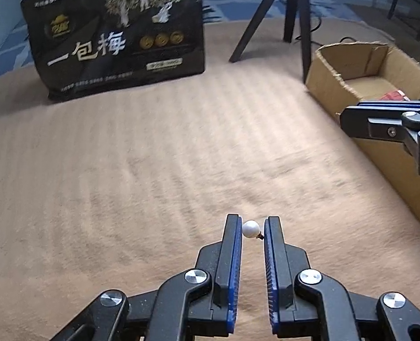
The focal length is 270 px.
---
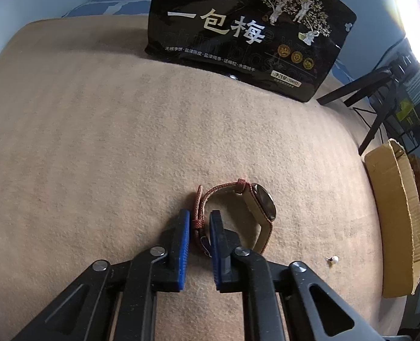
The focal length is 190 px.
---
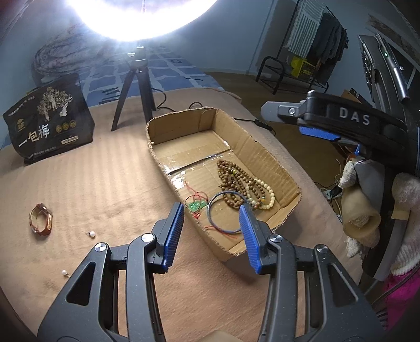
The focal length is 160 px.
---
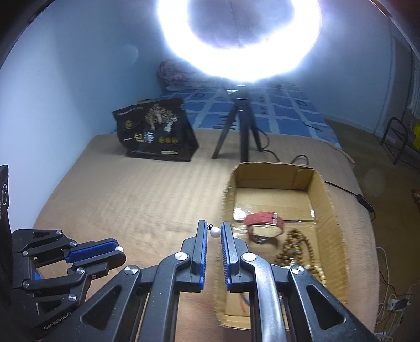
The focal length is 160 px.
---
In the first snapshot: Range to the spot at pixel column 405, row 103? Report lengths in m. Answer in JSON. {"value_m": 0.123}
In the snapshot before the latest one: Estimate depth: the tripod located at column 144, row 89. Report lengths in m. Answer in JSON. {"value_m": 0.270}
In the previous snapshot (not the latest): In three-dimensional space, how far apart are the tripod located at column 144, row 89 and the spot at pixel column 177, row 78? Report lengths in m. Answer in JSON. {"value_m": 0.402}
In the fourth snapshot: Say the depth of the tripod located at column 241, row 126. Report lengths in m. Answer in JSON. {"value_m": 0.295}
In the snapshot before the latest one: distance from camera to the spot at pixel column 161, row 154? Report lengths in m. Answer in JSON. {"value_m": 0.303}
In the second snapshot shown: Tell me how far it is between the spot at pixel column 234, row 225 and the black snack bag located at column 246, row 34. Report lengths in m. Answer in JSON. {"value_m": 0.197}
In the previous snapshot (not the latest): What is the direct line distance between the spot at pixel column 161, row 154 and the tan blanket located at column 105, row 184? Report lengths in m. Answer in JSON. {"value_m": 0.124}
